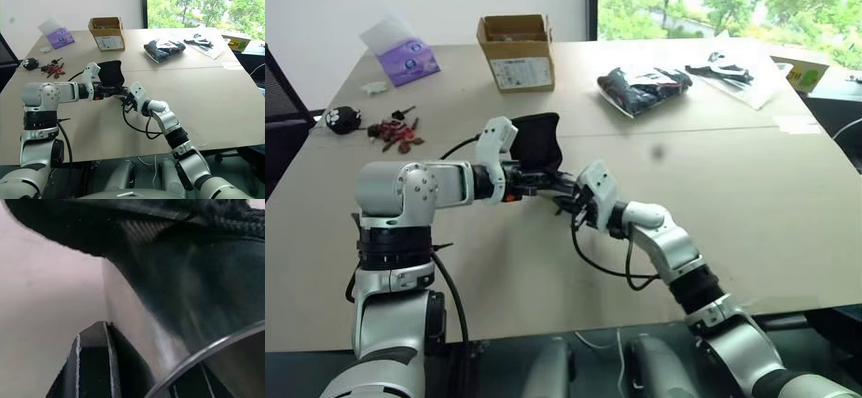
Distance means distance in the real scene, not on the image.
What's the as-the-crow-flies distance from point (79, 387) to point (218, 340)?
about 23 mm
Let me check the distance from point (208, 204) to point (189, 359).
about 27 mm
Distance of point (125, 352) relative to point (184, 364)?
about 13 mm
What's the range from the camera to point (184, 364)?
about 64 mm
